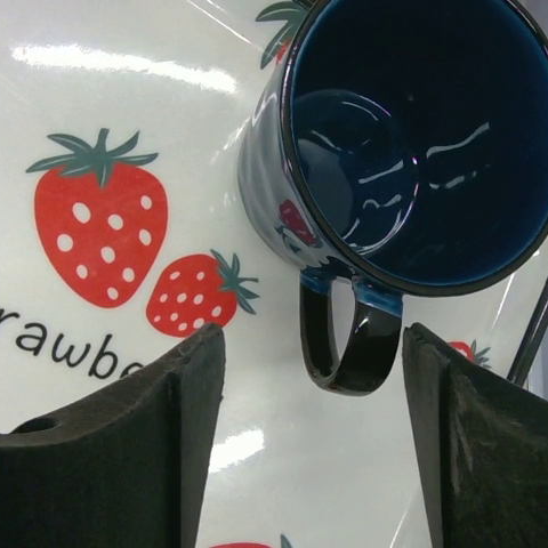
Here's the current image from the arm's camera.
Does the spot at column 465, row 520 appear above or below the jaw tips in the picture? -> In the picture, the spot at column 465, row 520 is below the jaw tips.
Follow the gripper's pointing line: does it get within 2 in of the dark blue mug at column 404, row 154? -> yep
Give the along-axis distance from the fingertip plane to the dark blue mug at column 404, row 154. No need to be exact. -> Close to 4 in.
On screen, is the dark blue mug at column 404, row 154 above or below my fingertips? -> In the photo, the dark blue mug at column 404, row 154 is above the fingertips.
